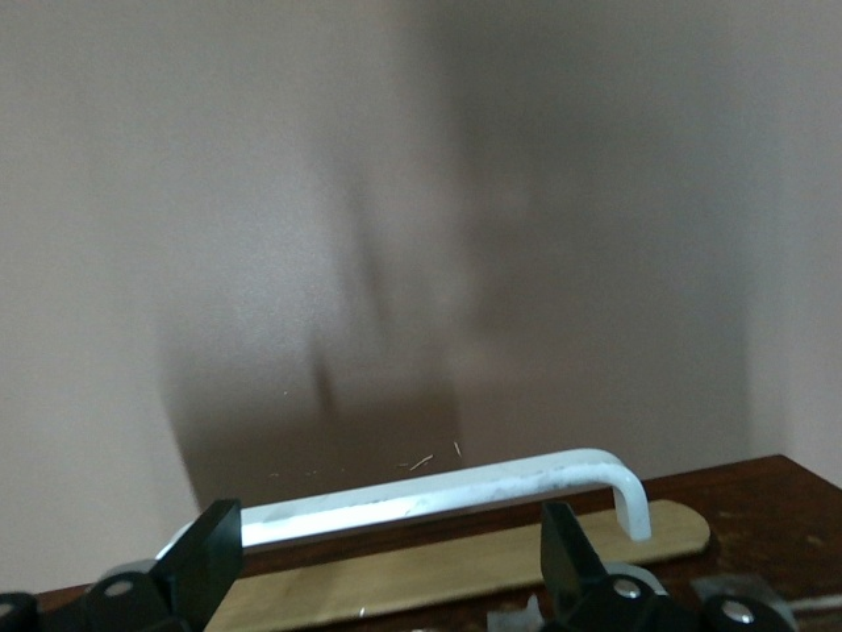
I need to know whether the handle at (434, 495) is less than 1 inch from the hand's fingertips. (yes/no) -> yes
